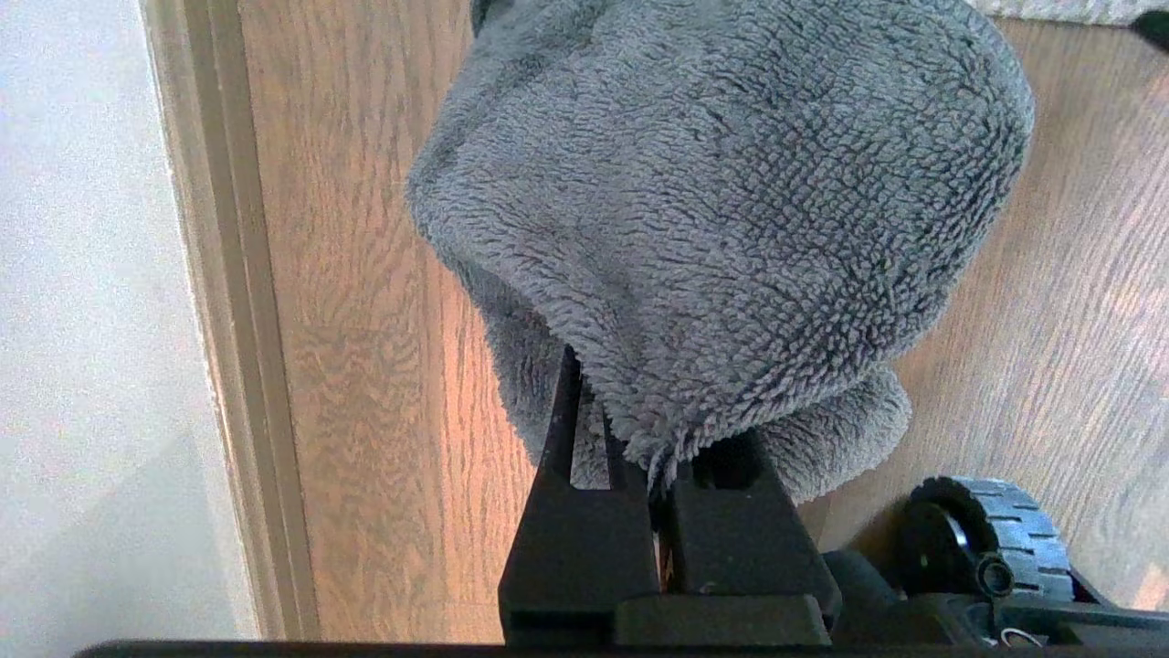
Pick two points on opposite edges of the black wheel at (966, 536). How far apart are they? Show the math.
True size: about 12.9 cm
Edges: (899, 534), (1061, 541)
Size in the image = sqrt((1061 - 899)^2 + (541 - 534)^2) = 162 px
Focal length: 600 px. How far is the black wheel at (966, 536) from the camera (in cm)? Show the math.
Depth = focal length * true size / size in the image = 600 * 12.9 / 162 = 47.8 cm
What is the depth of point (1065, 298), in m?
0.480
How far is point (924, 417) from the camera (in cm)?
52.5
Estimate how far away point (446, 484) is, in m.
0.577
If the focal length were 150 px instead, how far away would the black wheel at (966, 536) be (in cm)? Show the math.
Depth = focal length * true size / size in the image = 150 * 12.9 / 162 = 11.9 cm
